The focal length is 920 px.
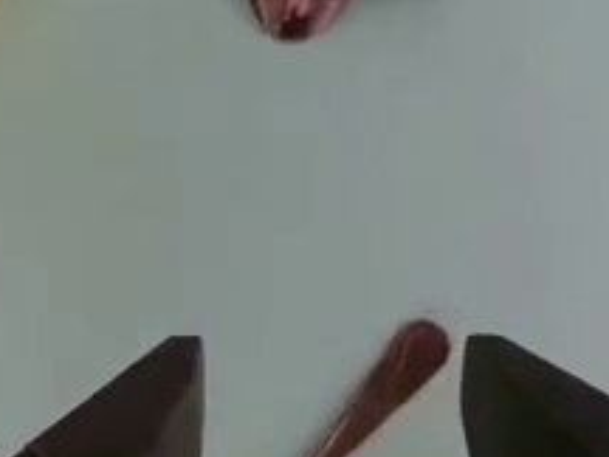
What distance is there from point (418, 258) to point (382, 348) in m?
0.033

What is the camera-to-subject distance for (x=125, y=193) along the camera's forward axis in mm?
298

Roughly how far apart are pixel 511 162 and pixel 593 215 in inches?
1.28

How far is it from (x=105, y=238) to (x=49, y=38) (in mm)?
75

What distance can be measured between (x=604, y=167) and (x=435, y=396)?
100 mm

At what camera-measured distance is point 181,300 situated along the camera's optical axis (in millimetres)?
288

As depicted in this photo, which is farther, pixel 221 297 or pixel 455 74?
pixel 455 74

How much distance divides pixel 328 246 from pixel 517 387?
20.7cm

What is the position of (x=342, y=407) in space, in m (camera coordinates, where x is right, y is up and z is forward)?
(0.011, -0.055, 0.282)

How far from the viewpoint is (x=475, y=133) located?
1.039 ft

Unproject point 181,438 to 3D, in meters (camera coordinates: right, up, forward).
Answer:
(-0.011, -0.019, 0.085)

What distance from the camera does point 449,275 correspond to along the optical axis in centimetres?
30.0

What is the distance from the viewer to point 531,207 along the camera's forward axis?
1.017ft

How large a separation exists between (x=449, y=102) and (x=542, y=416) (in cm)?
24.3

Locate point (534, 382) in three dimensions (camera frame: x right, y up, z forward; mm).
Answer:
(23, -15, 93)

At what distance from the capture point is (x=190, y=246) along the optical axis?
0.964 feet

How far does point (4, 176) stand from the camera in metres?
0.295

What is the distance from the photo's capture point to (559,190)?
31.3 cm

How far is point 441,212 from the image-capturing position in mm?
306
